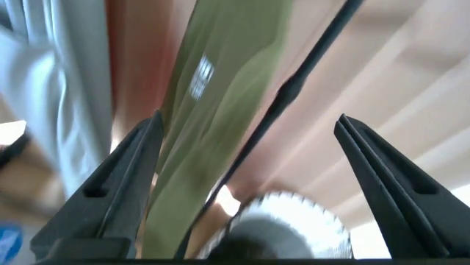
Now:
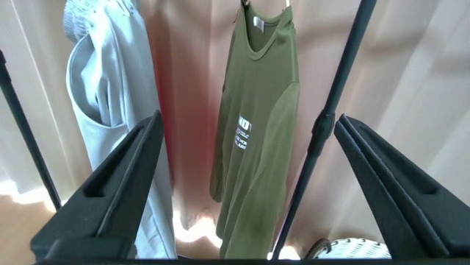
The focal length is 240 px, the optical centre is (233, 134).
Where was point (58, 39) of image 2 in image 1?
out of view
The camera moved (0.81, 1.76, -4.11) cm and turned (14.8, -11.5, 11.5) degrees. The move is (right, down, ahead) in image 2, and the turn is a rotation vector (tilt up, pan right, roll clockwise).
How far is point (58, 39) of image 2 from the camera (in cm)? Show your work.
In image 1: out of view, so can't triangulate
Estimated depth ≈ 56.8 cm
